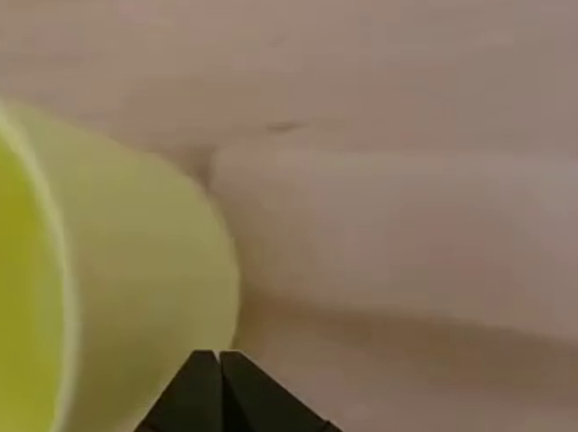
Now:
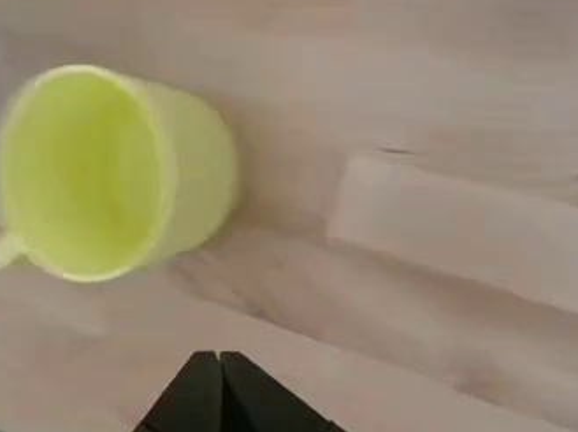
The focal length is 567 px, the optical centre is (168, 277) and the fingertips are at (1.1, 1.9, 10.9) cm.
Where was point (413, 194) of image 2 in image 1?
[329, 190]
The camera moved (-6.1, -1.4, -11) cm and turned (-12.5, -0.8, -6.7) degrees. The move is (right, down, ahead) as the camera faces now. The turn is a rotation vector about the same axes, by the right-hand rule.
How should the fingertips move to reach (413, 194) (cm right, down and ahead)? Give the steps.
Match in image 1: (329, 190)
Lens distortion: small
With the camera's turn undone = (329, 190) rotated by (12.5, 0.8, 6.7) degrees = (364, 78)
Parallax in y = 78 - 194 = -116 px
Pixels from centre = 78 - 277 = -199 px
Depth = (focal length × move down - pixels from centre × move ahead) / parallax = (567 × (-1.4) - (-199) × (-11)) / (-116) = (-793.8 - 2189) / (-116) = -2982.8 / (-116) = 25.7 cm
Right of the camera = (x - centre x) × depth / focal length = (413 - 168) × 25.7 / 567 = 11.1 cm
Down from the camera = (y - centre y) × depth / focal length = (194 - 277) × 25.7 / 567 = -3.8 cm
From the fingertips = (right, down, depth) - fingertips = (11.1, -3.8, 25.7) - (1.1, 1.9, 10.9) = (10.0, -5.7, 14.8) cm
Between the fingers? no
